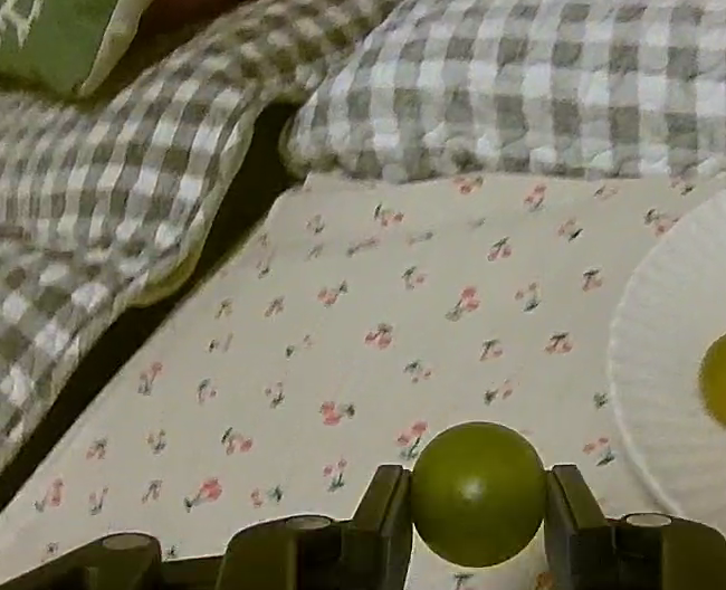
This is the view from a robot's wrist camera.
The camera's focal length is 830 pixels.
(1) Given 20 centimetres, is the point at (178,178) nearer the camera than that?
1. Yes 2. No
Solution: 2
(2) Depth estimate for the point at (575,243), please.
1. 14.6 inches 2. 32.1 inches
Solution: 1
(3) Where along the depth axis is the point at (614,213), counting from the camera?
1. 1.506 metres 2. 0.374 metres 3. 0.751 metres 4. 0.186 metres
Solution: 2
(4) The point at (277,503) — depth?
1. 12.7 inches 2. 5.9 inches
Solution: 1
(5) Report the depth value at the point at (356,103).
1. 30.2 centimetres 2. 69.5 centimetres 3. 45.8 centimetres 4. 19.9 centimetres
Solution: 3
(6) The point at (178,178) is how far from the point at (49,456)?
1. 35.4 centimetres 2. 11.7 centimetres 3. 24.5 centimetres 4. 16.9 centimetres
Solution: 4
